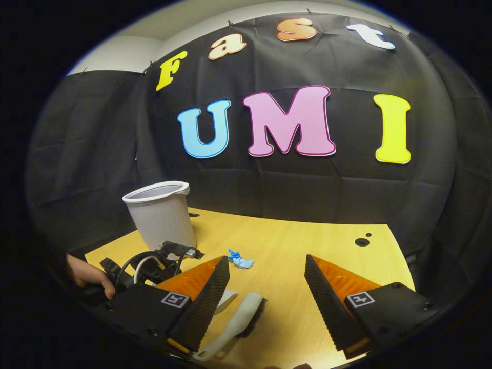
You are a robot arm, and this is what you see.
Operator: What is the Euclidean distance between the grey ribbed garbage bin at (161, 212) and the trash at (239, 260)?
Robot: approx. 11.3 inches
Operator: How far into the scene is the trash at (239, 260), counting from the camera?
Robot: approx. 17.7 inches
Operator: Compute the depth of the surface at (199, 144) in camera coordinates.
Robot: approx. 32.0 inches
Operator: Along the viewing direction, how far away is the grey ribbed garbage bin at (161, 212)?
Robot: approx. 17.5 inches
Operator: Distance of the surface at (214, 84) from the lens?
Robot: approx. 26.5 inches
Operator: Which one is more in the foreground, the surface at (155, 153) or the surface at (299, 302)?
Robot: the surface at (299, 302)
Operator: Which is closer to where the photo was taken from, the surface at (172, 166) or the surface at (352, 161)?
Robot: the surface at (352, 161)
